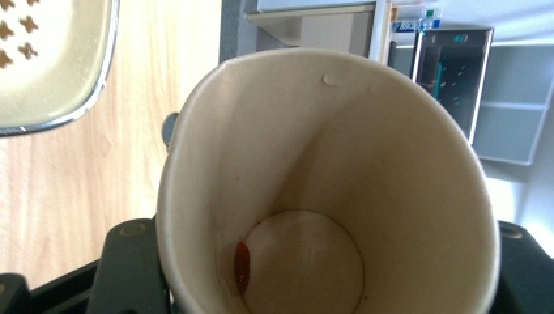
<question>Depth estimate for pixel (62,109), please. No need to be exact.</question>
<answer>around 13 centimeters</answer>
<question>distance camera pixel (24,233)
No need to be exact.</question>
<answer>around 23 centimeters</answer>
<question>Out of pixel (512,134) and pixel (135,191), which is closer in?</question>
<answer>pixel (135,191)</answer>
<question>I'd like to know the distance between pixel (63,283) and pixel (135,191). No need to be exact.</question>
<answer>around 29 centimeters</answer>
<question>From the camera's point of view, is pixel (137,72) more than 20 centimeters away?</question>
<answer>yes</answer>
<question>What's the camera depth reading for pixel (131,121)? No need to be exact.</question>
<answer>around 31 centimeters</answer>
